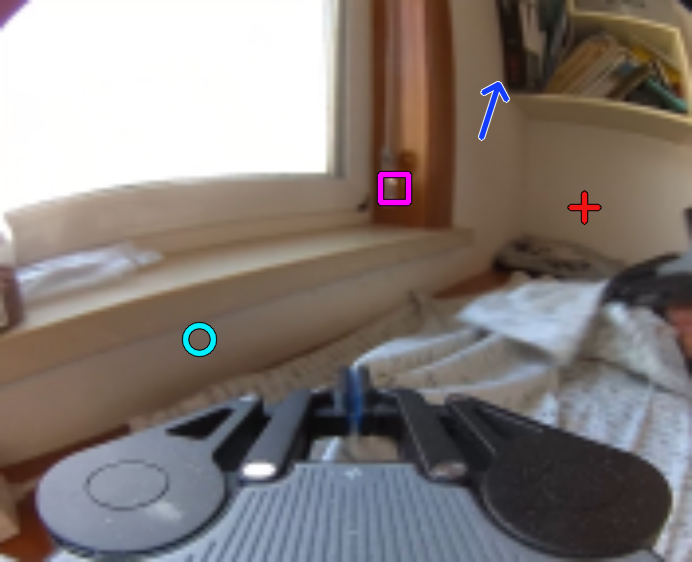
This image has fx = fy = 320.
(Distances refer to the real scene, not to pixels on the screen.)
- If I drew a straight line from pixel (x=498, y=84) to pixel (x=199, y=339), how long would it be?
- 81.6 cm.
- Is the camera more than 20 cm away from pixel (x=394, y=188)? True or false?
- True.
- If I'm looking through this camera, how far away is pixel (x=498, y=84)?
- 60.7 cm.
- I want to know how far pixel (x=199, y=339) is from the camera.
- 25.5 cm.
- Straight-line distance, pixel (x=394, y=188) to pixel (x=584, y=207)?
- 71.7 cm.
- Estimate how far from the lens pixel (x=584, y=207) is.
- 77.7 cm.
